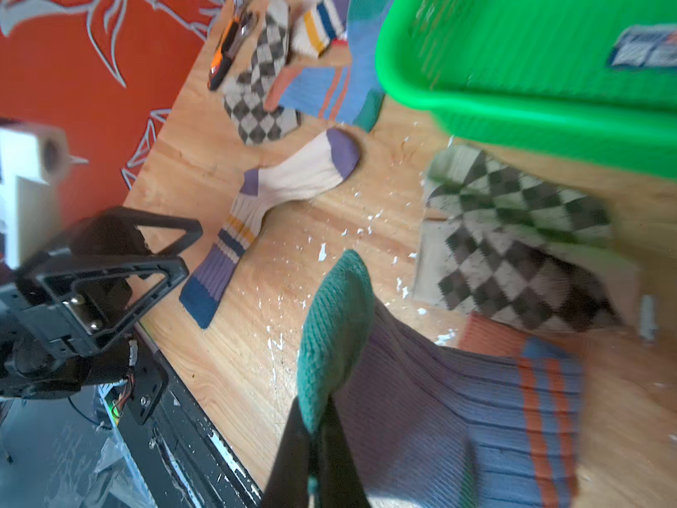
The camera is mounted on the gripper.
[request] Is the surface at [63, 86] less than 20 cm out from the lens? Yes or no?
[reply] No.
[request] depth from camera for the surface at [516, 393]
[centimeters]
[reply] 21.3 cm.
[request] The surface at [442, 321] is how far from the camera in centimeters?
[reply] 25.8 cm.
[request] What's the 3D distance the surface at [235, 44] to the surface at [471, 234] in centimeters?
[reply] 51.7 cm.
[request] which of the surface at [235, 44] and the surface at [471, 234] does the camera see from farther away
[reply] The surface at [235, 44].
